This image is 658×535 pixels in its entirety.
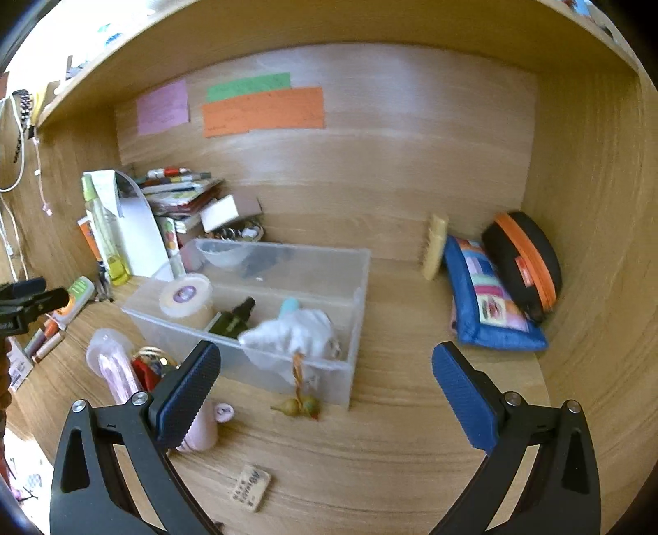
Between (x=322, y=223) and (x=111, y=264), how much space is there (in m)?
0.395

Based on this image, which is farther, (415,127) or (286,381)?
(415,127)

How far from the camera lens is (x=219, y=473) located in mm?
153

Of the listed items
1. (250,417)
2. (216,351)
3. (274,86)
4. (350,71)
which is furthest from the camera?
(274,86)

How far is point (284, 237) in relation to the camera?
43.0cm

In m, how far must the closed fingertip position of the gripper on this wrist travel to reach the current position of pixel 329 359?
0.078

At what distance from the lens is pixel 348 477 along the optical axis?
0.157m

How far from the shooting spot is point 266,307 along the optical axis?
1.081 feet

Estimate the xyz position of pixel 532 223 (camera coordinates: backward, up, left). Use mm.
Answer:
(-227, 61, -250)

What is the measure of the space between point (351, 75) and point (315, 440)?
0.422 m

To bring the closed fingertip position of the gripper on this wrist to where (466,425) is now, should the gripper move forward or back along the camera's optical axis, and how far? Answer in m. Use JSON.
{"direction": "back", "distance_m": 0.062}

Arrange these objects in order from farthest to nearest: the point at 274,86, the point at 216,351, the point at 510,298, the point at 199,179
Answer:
the point at 199,179
the point at 274,86
the point at 510,298
the point at 216,351

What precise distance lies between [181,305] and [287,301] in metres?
0.129

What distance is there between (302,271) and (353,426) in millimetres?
197

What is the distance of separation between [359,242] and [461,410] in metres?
0.349

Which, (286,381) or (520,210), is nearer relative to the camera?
(286,381)

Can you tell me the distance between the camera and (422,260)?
15.69 inches

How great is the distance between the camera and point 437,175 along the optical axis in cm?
32.1

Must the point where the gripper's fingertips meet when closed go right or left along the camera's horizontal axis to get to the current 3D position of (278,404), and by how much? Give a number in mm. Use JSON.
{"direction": "left", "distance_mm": 45}

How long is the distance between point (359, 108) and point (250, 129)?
0.550ft

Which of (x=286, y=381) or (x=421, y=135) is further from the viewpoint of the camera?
(x=421, y=135)

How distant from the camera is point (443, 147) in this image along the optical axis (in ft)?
0.971

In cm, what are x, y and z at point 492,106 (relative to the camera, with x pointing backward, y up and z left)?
(-23.9, 23.2, -23.2)

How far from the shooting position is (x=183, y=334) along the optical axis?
0.666ft

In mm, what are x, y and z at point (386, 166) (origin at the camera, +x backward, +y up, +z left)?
(-332, 153, -87)

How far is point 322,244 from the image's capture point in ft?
1.386

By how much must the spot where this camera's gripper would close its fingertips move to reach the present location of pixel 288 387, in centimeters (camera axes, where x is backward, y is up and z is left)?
(-8.4, -6.6, 3.4)
